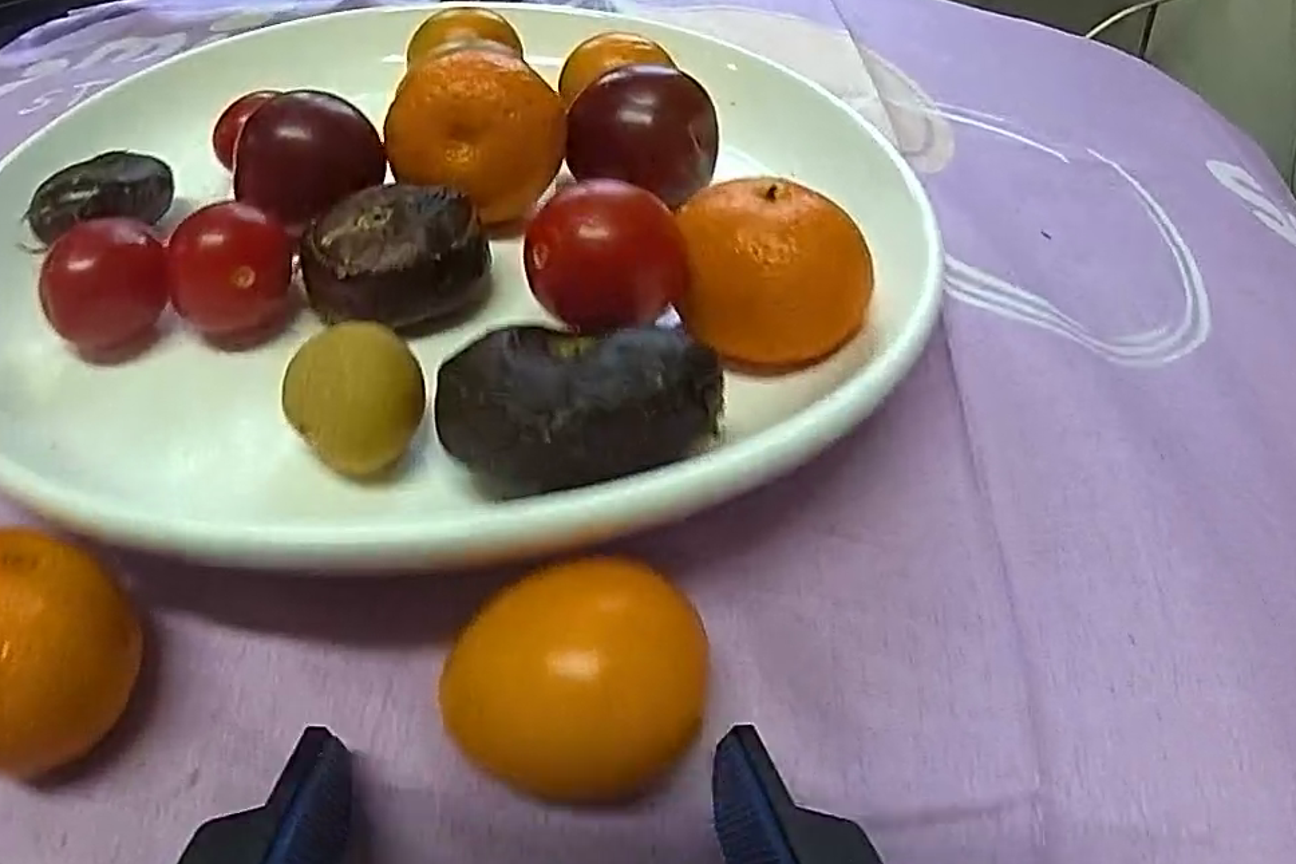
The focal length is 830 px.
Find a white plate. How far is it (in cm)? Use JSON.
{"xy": [176, 449], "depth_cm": 15.6}
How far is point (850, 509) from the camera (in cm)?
15.5
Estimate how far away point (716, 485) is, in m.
0.12
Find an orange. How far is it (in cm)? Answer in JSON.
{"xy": [11, 636], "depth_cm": 10.2}
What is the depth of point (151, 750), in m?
0.12
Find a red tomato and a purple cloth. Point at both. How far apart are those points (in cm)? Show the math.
Red tomato: at (607, 249), depth ≈ 14.3 cm
Purple cloth: at (1149, 618), depth ≈ 13.5 cm
Difference across the image ≈ 13.3 cm
Depth difference = 14.3 − 13.5 = 0.8 cm
Distance = √(difference across the image² + depth difference²) = √(13.3² + 0.8²) = 13.3 cm
